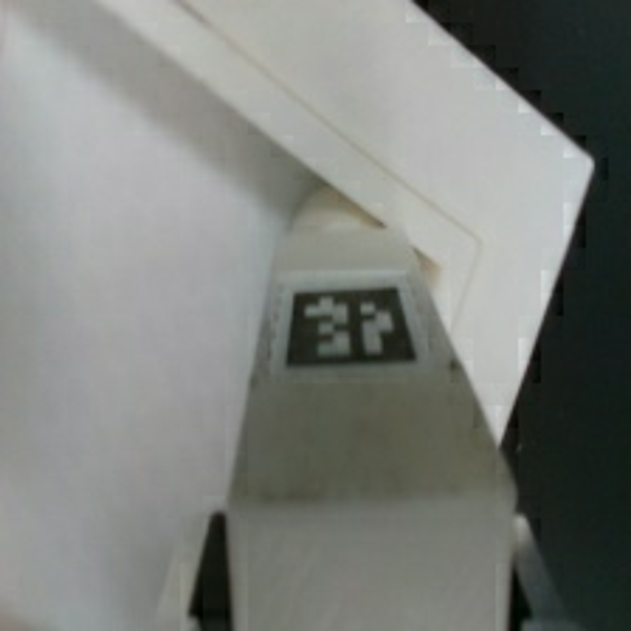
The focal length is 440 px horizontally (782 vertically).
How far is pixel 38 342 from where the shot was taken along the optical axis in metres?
0.138

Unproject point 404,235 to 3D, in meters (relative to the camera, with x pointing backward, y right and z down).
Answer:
(-0.109, 0.021, -0.010)

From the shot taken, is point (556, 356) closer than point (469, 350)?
No

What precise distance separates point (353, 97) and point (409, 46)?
1.4 cm

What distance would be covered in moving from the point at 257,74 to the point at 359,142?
25mm

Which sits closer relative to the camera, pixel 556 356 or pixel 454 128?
pixel 454 128

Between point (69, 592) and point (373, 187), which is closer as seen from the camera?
point (373, 187)

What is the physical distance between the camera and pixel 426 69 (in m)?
0.102

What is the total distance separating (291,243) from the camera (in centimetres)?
11.2

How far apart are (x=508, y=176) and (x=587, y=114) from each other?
0.044 metres

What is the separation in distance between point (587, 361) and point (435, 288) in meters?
0.070

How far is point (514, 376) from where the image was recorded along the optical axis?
0.119m

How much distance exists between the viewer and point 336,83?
102 millimetres

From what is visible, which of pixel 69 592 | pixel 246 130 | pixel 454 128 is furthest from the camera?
pixel 69 592

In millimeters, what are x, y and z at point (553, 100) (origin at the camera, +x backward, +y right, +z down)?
(-131, 68, -35)

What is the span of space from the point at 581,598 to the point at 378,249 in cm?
12.7

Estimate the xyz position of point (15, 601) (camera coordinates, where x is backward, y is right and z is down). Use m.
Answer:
(-0.157, -0.108, 0.058)

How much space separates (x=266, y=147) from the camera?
129mm

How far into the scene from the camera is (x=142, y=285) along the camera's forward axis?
136 mm

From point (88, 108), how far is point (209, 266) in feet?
0.134

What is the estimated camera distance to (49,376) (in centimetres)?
14.1

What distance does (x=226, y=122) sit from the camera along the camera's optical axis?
127 millimetres

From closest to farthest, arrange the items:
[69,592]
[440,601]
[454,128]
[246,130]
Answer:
1. [440,601]
2. [454,128]
3. [246,130]
4. [69,592]
